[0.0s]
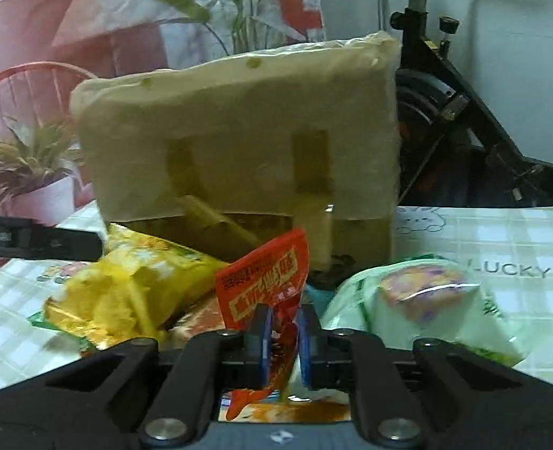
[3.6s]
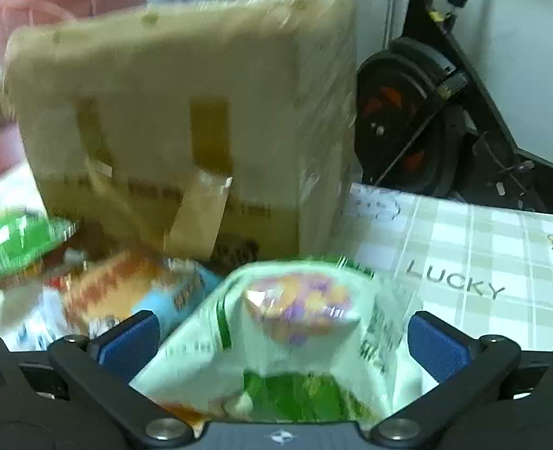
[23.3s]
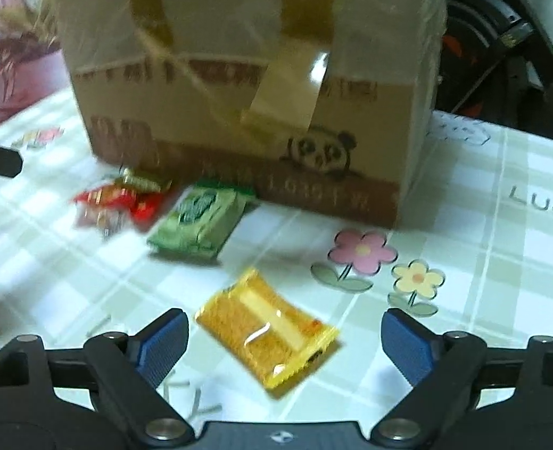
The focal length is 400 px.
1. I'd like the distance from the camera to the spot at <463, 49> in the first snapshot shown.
1087 millimeters.
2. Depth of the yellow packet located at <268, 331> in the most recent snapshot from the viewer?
187 millimeters.
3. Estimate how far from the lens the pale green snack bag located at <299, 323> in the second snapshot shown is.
185 millimeters.
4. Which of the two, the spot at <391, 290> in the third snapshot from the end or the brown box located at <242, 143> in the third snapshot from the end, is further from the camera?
The brown box located at <242, 143> in the third snapshot from the end.
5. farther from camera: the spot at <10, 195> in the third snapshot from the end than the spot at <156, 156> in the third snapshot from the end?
Yes.
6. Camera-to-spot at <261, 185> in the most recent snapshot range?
276 millimeters.
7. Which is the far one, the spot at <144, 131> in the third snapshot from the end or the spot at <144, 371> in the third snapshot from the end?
The spot at <144, 131> in the third snapshot from the end.
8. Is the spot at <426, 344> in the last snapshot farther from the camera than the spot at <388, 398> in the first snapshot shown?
Yes.
